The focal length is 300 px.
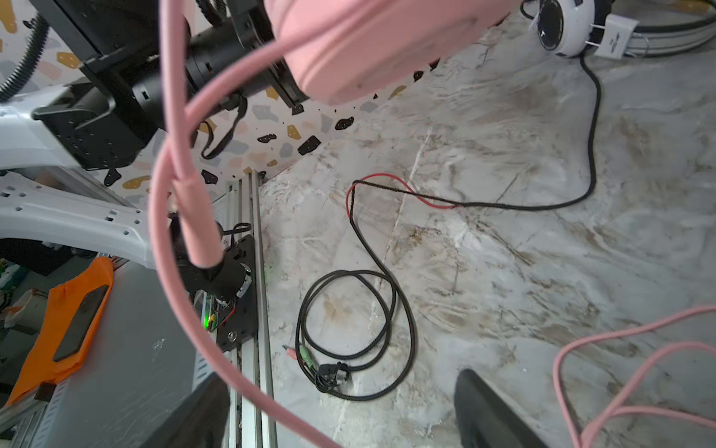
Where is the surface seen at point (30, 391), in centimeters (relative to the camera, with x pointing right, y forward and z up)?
(-66.1, 56.6, -31.5)

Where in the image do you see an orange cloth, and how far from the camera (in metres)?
(64,321), 0.670 metres

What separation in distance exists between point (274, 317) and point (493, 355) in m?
0.29

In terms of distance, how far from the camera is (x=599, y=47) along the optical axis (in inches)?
16.28

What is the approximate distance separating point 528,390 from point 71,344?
0.84 meters

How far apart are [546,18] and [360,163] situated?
346mm

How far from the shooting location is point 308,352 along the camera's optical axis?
37.7cm

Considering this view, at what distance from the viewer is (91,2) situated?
180 millimetres

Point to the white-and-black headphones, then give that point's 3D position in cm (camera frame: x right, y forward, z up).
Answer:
(566, 16), at (28.5, 41.5, 26.6)

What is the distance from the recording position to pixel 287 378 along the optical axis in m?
0.37

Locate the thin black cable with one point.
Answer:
(351,317)

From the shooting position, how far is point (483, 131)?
1.515 ft

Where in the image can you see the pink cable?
(246,389)

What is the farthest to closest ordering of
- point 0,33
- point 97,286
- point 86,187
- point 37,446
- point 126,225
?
point 97,286 → point 86,187 → point 37,446 → point 0,33 → point 126,225

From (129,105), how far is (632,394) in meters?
0.45

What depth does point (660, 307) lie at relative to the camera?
26.3cm

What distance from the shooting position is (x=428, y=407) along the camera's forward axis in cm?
29.1

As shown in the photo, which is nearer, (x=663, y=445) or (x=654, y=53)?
(x=663, y=445)

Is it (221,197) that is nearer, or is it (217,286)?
(217,286)

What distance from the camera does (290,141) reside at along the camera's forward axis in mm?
702

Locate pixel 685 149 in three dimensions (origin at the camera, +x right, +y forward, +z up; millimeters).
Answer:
(340, 326, 73)
